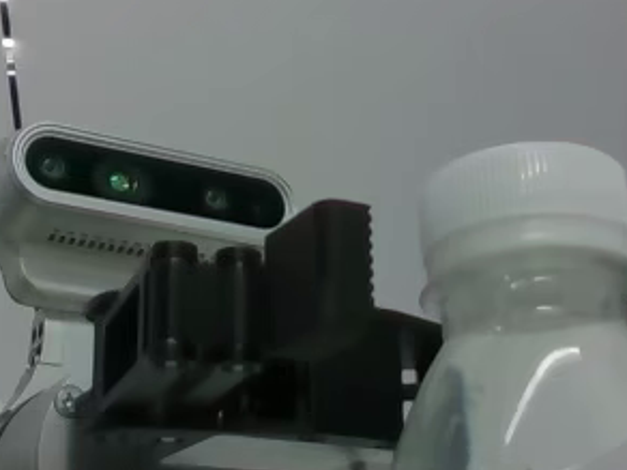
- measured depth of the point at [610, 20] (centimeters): 86
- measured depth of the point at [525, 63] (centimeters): 84
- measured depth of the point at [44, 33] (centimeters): 75
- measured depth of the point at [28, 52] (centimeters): 75
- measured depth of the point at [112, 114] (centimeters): 76
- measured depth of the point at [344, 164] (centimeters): 80
